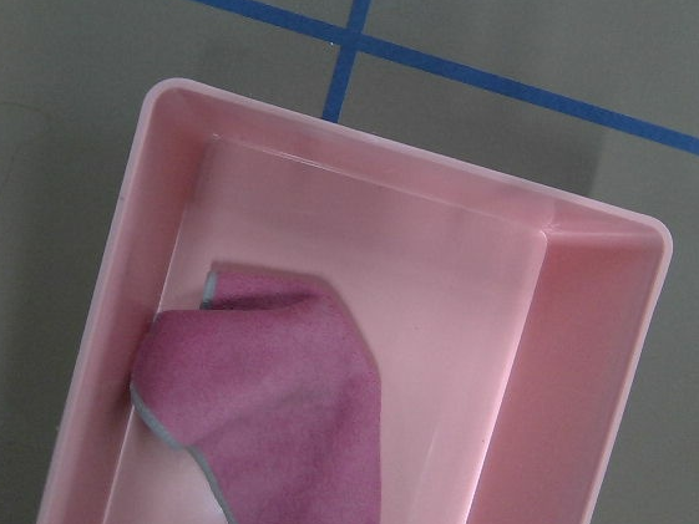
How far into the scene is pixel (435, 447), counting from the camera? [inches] Roughly 14.4 inches.
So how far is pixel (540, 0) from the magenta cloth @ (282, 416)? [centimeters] They're about 29.8 centimeters apart.
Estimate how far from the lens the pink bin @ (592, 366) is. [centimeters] The camera is 29.5 centimeters from the pink bin @ (592, 366).
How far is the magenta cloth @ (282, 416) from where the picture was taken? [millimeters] Depth: 348 millimeters.
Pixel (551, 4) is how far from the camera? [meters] I'd estimate 0.352 meters.
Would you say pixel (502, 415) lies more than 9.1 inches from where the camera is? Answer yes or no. Yes
